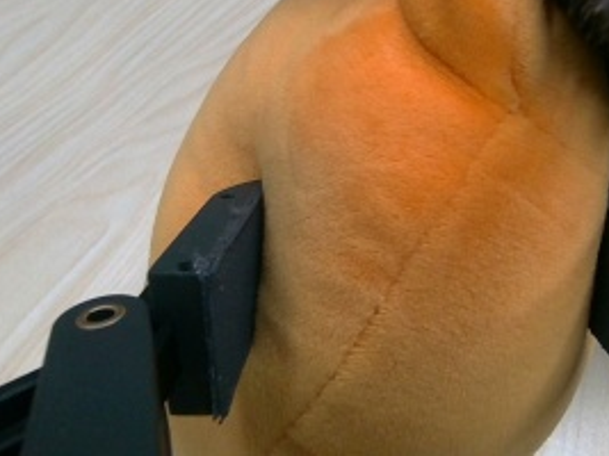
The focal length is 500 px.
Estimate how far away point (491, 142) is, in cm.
7.0
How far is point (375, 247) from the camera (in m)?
0.071
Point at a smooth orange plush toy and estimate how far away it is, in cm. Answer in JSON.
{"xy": [409, 108], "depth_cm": 7.1}
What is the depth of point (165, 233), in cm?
9.9
